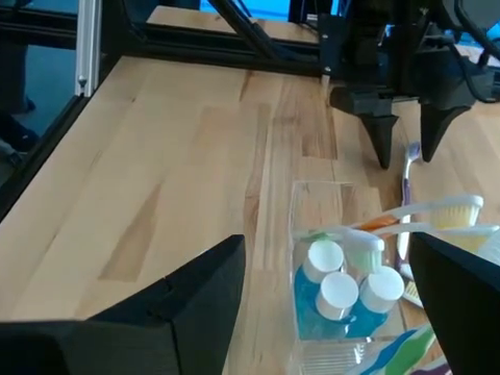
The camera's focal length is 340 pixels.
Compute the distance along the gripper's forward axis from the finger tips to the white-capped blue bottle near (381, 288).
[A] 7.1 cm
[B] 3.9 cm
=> A
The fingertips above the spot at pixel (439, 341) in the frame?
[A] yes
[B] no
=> A
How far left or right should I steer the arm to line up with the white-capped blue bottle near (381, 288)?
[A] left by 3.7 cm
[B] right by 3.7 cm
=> B
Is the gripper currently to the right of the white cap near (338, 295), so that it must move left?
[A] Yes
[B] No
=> B
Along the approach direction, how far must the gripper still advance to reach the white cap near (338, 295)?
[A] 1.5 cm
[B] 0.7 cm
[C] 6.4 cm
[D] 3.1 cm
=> C
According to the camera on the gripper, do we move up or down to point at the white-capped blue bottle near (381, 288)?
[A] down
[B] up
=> A
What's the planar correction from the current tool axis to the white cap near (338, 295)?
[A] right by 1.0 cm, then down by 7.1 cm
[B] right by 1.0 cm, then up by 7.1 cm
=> A
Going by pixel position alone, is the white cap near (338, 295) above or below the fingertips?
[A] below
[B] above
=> A
